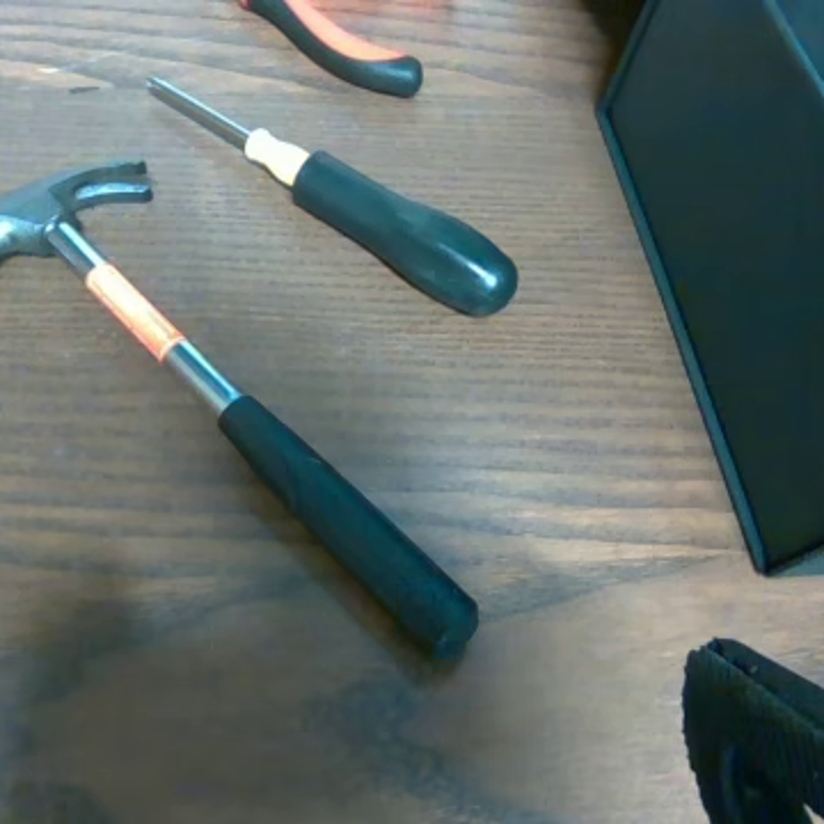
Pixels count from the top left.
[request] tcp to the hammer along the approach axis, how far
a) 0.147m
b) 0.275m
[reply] a)
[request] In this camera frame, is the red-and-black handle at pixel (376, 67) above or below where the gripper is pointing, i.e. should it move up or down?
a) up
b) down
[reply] a)
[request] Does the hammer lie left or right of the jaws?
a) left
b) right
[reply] a)
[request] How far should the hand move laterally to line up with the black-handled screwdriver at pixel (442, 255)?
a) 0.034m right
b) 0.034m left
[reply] a)
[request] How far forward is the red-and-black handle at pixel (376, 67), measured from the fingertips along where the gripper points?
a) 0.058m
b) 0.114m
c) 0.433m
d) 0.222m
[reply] d)
